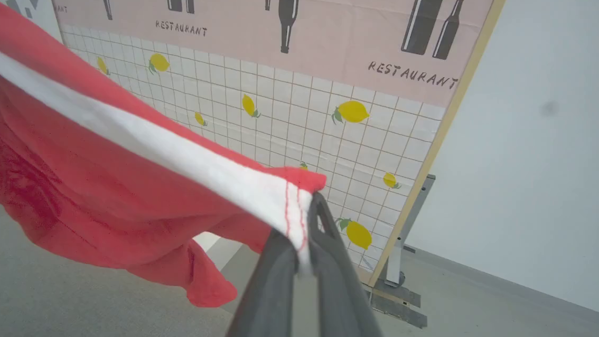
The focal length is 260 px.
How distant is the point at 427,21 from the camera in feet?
1.588

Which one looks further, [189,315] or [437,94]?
[437,94]

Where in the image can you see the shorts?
(64, 185)

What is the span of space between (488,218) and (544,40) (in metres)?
0.489

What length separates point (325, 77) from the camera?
1.984 ft

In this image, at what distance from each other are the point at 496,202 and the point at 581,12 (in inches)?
19.13

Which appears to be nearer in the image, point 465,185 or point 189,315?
point 189,315

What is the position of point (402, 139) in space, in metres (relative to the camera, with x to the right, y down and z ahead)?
(0.235, -0.066, 0.597)

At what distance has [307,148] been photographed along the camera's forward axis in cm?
71.2

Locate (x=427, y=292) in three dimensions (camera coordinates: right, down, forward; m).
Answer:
(0.430, 0.417, 0.865)

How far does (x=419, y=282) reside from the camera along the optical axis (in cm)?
89.7

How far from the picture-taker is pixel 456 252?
0.883 meters

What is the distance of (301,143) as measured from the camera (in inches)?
28.00

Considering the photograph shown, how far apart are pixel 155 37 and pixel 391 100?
680 millimetres

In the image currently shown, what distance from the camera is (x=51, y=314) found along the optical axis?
1.129 feet

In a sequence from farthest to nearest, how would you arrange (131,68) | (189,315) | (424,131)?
(131,68), (424,131), (189,315)

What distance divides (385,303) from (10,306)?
2.855 ft

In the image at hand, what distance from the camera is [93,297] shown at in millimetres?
377

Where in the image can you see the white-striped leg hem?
[274,197]
